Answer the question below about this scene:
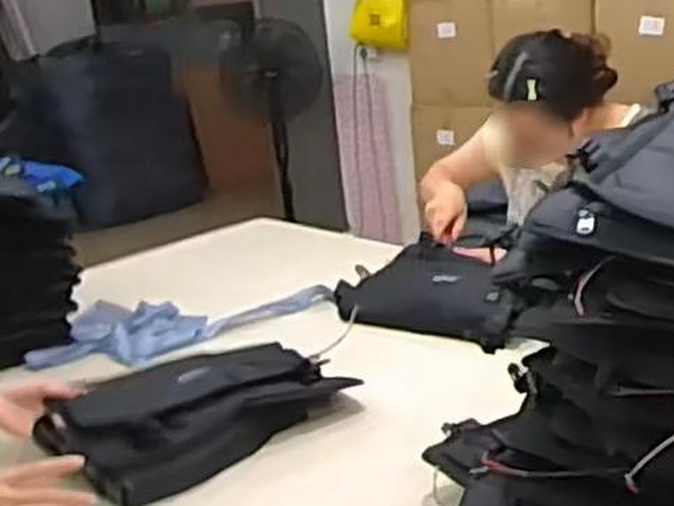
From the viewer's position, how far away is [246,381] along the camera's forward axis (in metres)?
1.155

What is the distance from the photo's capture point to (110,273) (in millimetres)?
1603

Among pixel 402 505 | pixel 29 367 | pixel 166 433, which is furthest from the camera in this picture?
pixel 29 367

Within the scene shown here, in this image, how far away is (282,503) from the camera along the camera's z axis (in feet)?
3.214

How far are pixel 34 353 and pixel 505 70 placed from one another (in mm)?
846

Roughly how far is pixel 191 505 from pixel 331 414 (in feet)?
0.783

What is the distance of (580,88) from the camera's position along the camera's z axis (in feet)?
5.152

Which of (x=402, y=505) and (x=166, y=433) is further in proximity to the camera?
(x=166, y=433)

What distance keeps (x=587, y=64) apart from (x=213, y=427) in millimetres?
893

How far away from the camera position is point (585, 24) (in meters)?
2.716

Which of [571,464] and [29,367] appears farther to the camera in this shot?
[29,367]

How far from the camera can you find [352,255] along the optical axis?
199.2 cm

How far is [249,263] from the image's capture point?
1.914 metres

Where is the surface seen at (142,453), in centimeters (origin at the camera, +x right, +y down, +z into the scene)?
(-21.7, 22.6, 108.6)

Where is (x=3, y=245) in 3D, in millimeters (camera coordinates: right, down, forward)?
(-463, -10, 1382)

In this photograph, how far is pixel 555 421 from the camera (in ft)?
2.704

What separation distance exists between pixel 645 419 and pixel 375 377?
1.848 ft

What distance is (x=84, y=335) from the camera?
149.4 cm

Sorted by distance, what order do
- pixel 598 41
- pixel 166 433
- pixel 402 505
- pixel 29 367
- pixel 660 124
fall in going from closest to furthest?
pixel 660 124
pixel 402 505
pixel 166 433
pixel 29 367
pixel 598 41

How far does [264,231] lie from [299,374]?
83.4cm

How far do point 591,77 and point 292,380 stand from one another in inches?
30.80

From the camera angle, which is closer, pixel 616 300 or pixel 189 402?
pixel 616 300

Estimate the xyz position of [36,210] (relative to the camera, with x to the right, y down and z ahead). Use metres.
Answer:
(-0.426, -0.060, 1.411)
